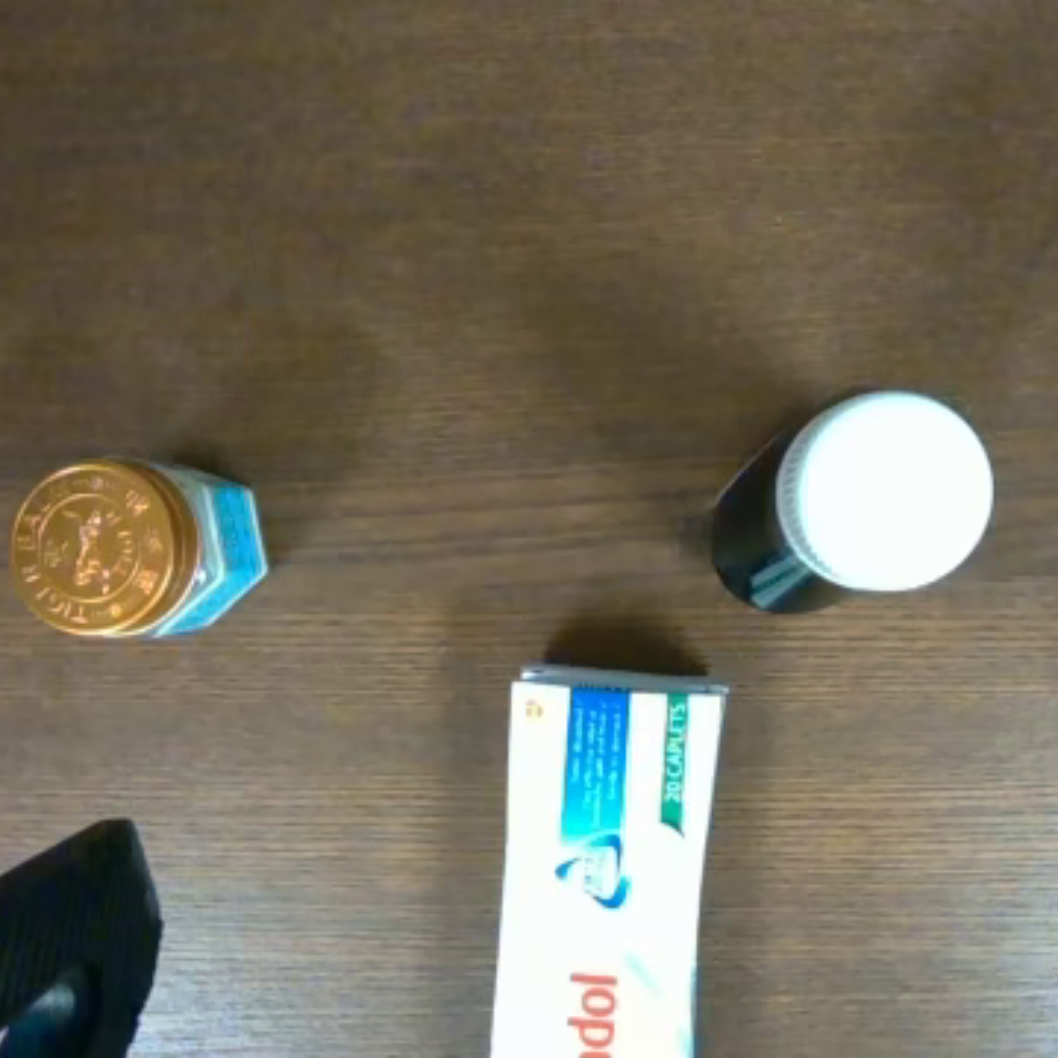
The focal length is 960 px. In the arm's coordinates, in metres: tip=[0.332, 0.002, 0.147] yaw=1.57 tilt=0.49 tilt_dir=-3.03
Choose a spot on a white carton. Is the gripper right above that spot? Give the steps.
White carton: at (609, 730)
Spot straight below the gripper: (649, 693)
Offset right in the picture ≈ -0.010 m
Offset up in the picture ≈ -0.009 m
Picture right, in the arm's axes = (cos(yaw), sin(yaw)) = (cos(1.57), sin(1.57)) = (0.001, 1.000)
Picture up, in the arm's axes = (-sin(yaw), cos(yaw)) = (-1.000, 0.001)
Move = offset right × picture right + offset up × picture up = -0.010 × (0.001, 1.000) + (-0.009) × (-1.000, 0.001) = (0.009, -0.010) m
Goal = tip + move = (0.332, 0.002) + (0.009, -0.010) = (0.341, -0.008) m
Distance to move = √(0.009² + (-0.010)²) = 0.013 m
Lined up (within 0.02 m)? 0.013 < 0.02, so yes
